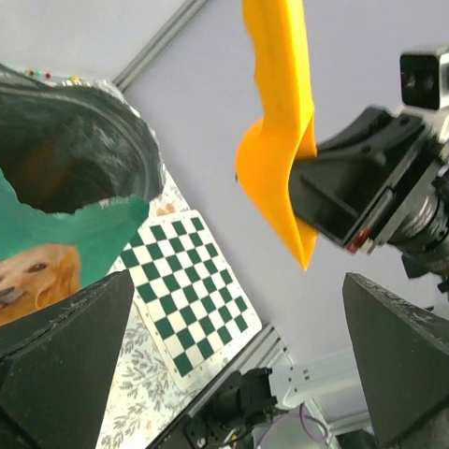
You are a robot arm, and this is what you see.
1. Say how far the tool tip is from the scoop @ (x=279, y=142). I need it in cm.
The gap is 9.5 cm.
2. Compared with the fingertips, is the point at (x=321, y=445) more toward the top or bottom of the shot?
The point at (x=321, y=445) is nearer the bottom of the shot than the fingertips.
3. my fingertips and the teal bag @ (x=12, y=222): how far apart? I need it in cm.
That's about 16.4 cm.
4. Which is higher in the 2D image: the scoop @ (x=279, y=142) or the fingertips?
In the 2D image, the scoop @ (x=279, y=142) appears higher than the fingertips.
